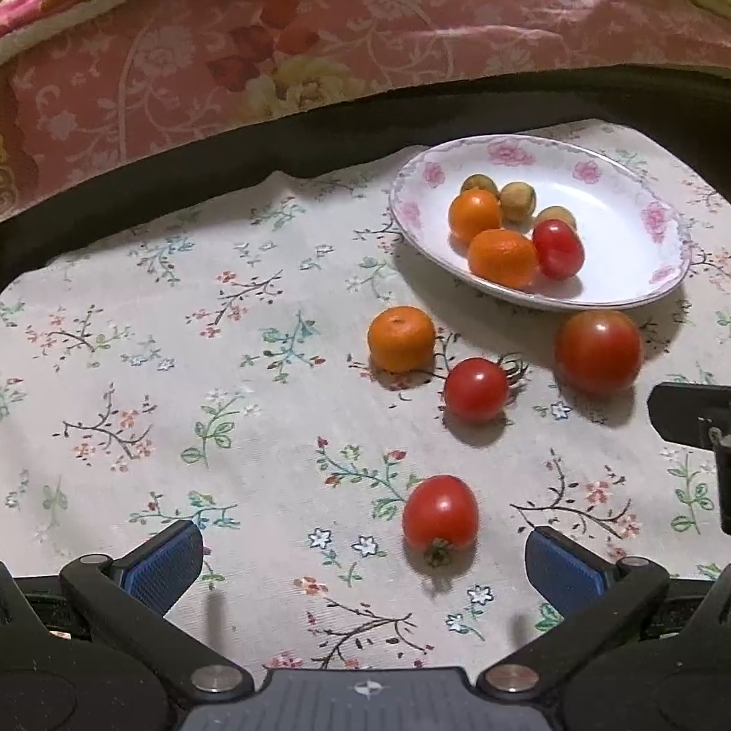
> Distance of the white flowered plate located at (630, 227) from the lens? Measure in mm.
281 millimeters
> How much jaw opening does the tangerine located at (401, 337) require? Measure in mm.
32 millimeters
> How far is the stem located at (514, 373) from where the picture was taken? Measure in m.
0.228 meters
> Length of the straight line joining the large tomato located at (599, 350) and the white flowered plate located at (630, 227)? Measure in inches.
5.7 inches
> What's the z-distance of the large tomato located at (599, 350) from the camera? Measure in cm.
20.0 centimeters
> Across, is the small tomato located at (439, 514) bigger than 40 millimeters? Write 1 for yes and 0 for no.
0
